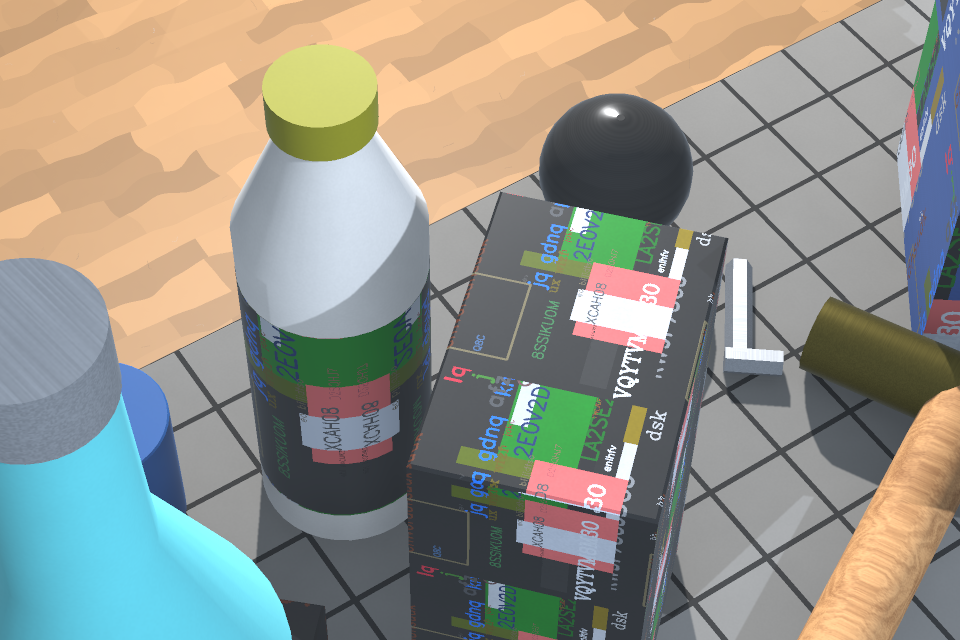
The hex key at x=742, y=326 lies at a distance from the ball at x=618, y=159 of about 72 mm.
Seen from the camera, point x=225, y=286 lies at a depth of 1507 mm.
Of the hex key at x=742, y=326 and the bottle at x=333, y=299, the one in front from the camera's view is the bottle.
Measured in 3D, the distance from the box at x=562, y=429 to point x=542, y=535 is 26 mm.
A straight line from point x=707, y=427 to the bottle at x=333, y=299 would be 177 mm long.
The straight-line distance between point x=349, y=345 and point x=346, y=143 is 70 mm.
